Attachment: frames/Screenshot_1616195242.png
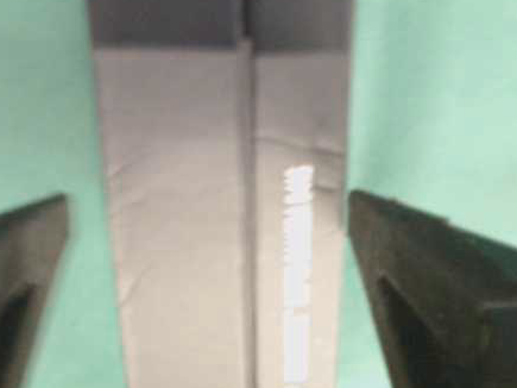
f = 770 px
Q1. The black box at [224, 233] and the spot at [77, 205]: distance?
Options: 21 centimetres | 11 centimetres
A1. 11 centimetres

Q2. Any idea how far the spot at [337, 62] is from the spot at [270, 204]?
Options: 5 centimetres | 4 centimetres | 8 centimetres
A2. 4 centimetres

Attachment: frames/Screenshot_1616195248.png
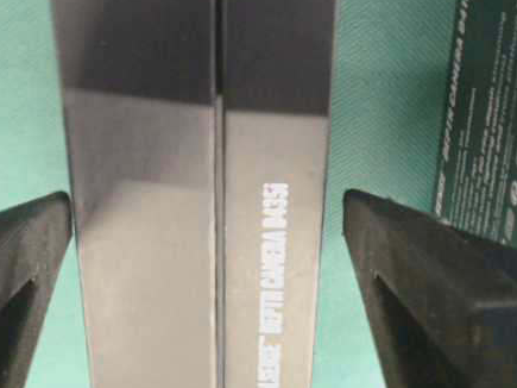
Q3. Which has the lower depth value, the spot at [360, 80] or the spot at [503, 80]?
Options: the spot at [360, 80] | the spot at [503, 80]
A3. the spot at [503, 80]

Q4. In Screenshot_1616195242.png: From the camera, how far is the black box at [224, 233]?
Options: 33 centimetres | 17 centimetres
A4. 17 centimetres

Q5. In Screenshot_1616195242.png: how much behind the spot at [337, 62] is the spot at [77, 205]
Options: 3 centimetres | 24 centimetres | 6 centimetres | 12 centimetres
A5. 12 centimetres

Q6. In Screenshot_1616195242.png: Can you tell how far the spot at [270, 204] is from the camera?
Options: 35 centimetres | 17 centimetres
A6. 17 centimetres

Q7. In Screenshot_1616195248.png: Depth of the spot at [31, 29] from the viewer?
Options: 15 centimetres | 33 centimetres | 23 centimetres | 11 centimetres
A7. 23 centimetres

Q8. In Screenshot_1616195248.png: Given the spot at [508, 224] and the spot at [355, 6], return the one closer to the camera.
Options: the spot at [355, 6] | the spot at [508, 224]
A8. the spot at [508, 224]

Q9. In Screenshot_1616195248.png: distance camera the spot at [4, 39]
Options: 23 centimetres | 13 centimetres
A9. 23 centimetres

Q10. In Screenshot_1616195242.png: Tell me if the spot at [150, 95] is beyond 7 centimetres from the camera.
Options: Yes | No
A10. Yes

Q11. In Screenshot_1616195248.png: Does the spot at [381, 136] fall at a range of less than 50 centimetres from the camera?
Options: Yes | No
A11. Yes

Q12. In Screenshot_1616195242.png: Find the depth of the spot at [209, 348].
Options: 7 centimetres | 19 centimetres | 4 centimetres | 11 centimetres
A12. 19 centimetres

